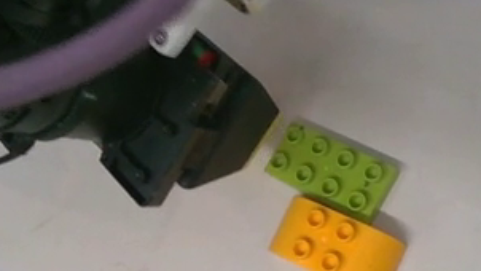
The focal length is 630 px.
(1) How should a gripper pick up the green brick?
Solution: Grip it gently by two opposite sides, keeping clear of the brick beside it.
(2) In the real world, how wide is the object at (x=332, y=168)? Give it in mm. Roughly is fine. Number only.
Solution: 35
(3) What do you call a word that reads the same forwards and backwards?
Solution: It is called a palindrome.
(4) Give an estimate of the overall length of the object at (x=332, y=168). Give it in mm. Roughly is fine. Number only.
Solution: 65
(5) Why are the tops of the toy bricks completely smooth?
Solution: They aren't smooth; the bricks have round studs on top.
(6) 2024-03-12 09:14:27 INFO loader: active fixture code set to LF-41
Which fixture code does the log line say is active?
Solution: LF-41
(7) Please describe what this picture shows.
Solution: A dark gripper with a purple band blurred across the corner is near a green toy brick and an orange toy brick on a pale surface.
